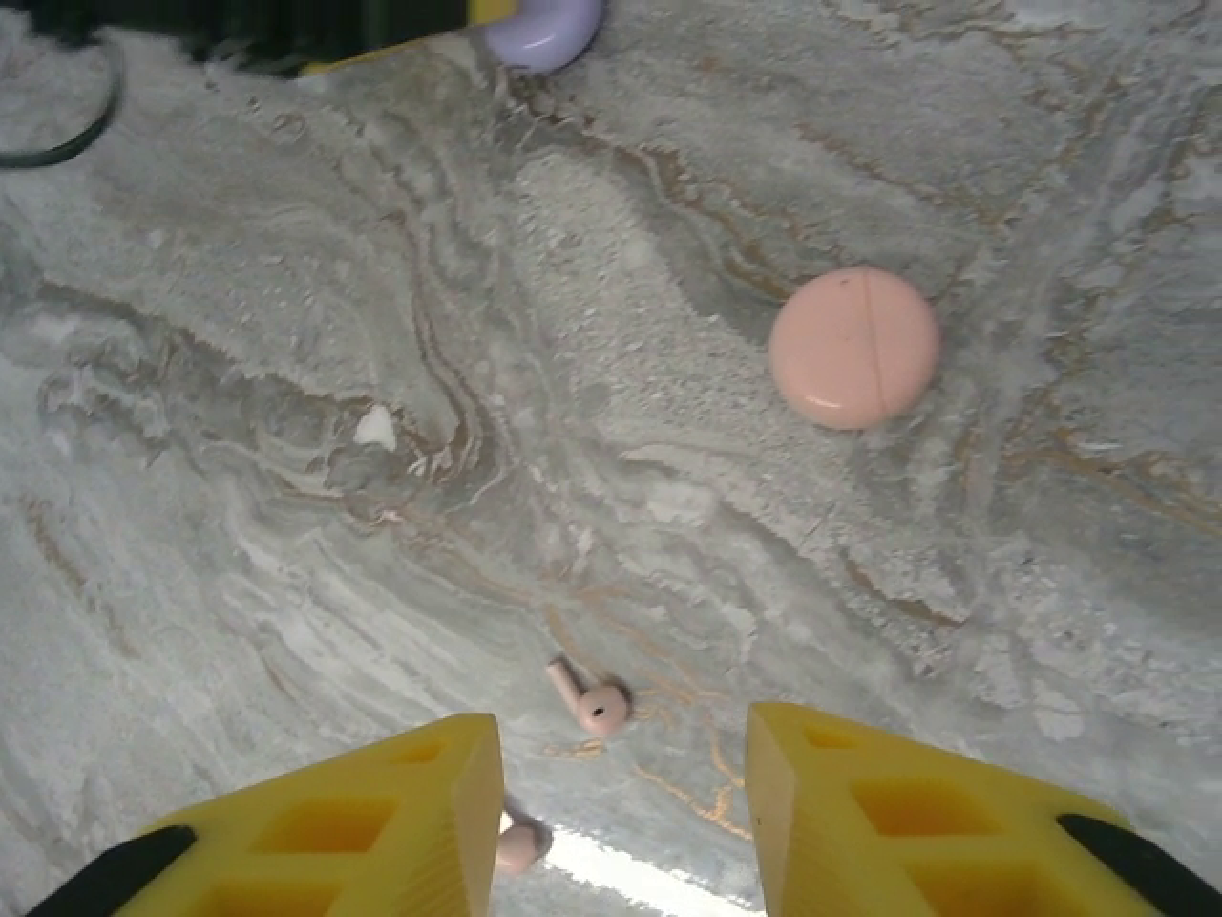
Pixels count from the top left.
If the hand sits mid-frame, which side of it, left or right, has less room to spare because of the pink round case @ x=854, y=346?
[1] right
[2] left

1

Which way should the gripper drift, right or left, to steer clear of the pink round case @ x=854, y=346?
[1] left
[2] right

1

